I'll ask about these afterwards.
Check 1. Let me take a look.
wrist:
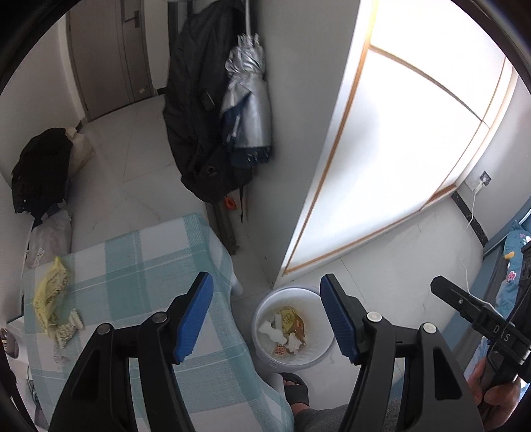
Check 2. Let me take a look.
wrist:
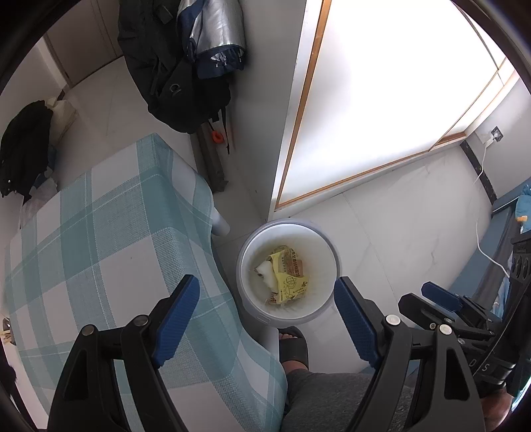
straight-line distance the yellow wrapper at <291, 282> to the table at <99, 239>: 442 millimetres
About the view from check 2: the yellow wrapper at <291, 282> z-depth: 511 millimetres
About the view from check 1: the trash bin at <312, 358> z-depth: 395 millimetres
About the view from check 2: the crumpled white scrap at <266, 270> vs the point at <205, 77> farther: The crumpled white scrap at <266, 270>
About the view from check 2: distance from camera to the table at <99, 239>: 166 millimetres
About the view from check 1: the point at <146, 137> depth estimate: 1153 millimetres
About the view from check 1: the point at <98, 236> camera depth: 715 millimetres
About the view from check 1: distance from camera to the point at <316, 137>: 221 millimetres
